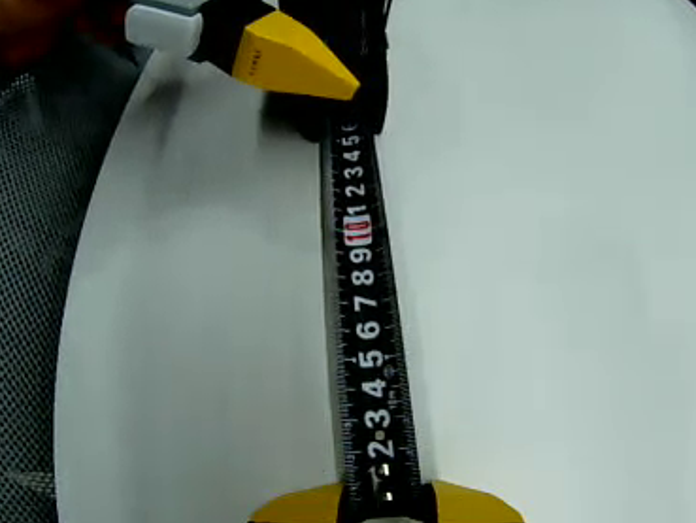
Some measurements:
(1) Tell me how far into the scene the point at 530,202 sits, measured from the camera.
Solution: approx. 0.158 meters
(2) Tell me: the point at 606,161 or the point at 647,250, which is nearer the camera?
Solution: the point at 647,250
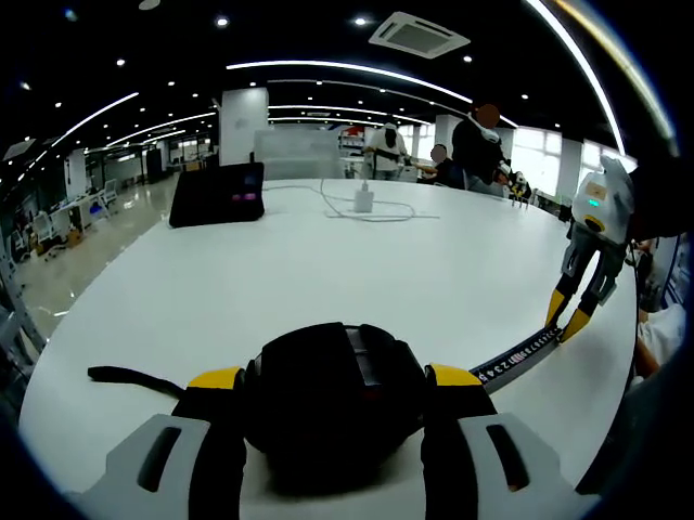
(3) Tell me how far into the scene the point at 504,316 sits, measured from the camera.
Solution: approx. 0.223 meters
(4) Tell me: the point at 431,83 or the point at 415,449, which is nearer the camera?
Solution: the point at 415,449
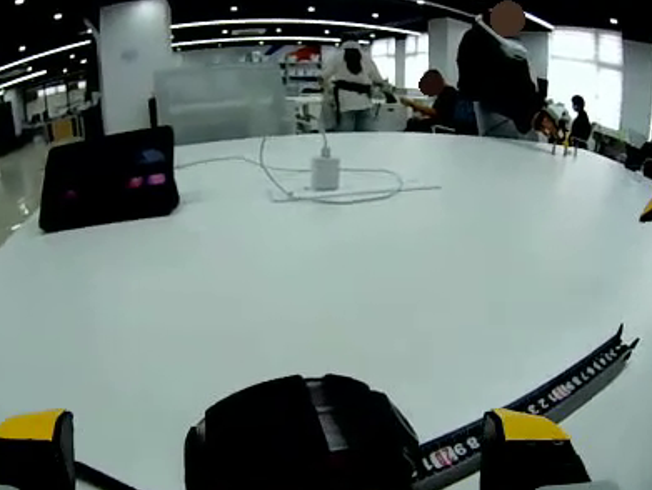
(5) Tell me how far into the scene the point at 32,392 sits, measured from the camera.
Solution: approx. 0.176 meters
(6) Tell me: the point at 45,105 or the point at 561,167, which is nearer the camera?
Solution: the point at 561,167
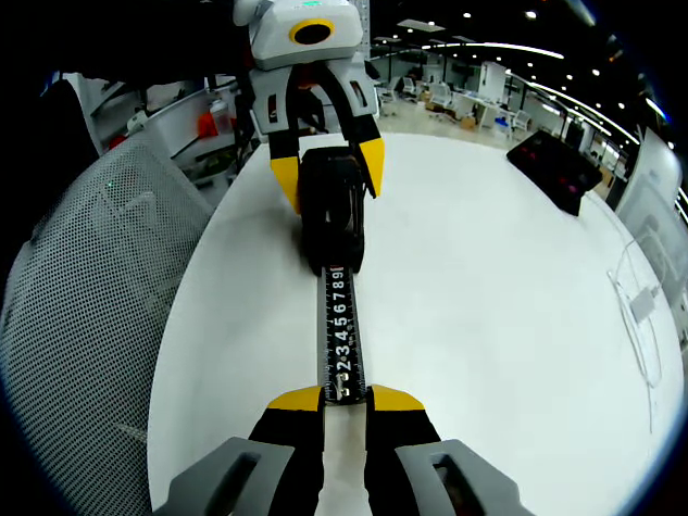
(7) Tell me how far into the scene the point at 188,262 sits, measured from the camera.
Solution: approx. 0.230 meters
(8) Tell me: the point at 411,370 or the point at 471,307, which is nearer the camera?
Solution: the point at 411,370
